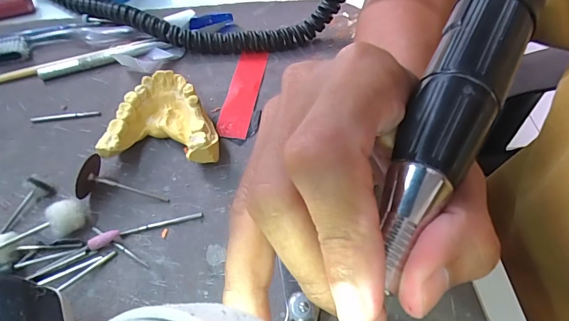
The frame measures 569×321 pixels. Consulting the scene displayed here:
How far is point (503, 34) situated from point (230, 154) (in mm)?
154

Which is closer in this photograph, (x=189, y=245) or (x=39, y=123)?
(x=189, y=245)

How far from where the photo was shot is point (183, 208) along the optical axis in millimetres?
209

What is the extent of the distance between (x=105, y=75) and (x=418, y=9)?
21.5 cm

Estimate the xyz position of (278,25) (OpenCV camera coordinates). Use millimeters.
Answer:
(-4, -107, 298)

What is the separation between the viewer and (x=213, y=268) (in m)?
0.19

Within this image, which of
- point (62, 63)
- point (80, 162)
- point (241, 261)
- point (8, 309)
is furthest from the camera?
point (62, 63)

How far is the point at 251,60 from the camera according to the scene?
0.896ft

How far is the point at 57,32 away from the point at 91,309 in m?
0.21

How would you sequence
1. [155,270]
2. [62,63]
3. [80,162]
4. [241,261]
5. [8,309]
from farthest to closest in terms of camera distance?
[62,63]
[80,162]
[155,270]
[8,309]
[241,261]

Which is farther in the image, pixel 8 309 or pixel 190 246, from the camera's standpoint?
pixel 190 246

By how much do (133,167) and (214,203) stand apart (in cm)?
5.8

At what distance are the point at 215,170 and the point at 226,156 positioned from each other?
11 mm

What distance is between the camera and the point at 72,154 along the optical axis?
9.13 inches

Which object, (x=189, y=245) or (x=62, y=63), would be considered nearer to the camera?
(x=189, y=245)

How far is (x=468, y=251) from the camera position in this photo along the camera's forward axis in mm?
101

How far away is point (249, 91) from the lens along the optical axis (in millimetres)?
255

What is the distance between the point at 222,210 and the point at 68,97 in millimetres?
144

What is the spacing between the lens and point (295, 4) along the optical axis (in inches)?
12.07

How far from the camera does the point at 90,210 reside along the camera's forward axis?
0.21 m

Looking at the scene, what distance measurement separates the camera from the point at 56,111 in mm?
250

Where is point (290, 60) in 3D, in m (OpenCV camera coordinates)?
(0.004, -0.073, 0.274)

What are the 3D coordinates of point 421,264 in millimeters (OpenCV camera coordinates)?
(36, 27, 98)
